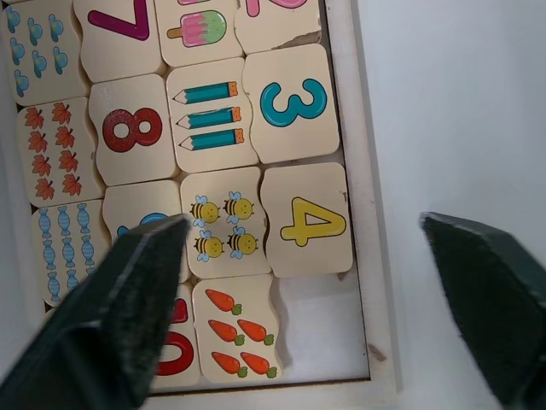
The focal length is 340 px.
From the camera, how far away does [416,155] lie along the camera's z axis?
0.107m

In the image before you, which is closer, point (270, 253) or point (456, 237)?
point (456, 237)

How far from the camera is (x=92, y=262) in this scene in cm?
11.6

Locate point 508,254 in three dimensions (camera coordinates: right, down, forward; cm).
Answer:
(4.9, 1.0, 6.8)

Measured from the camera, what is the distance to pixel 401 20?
0.105m

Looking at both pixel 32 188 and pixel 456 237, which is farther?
pixel 32 188

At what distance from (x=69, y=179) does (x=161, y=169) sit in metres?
0.034

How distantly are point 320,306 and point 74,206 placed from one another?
0.092m

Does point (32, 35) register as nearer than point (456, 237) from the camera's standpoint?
No

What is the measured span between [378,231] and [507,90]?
0.197ft

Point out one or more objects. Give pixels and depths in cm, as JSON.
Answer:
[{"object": "puzzle board", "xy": [348, 128], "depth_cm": 10.8}]

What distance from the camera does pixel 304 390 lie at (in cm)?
11.4

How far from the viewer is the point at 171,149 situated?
4.40 inches

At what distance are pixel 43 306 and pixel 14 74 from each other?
0.274 ft

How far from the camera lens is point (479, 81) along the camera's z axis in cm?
10.4

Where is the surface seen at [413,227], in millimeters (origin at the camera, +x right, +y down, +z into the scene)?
(46, 7, 109)

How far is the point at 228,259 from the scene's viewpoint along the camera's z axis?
0.366ft

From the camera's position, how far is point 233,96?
4.29 inches
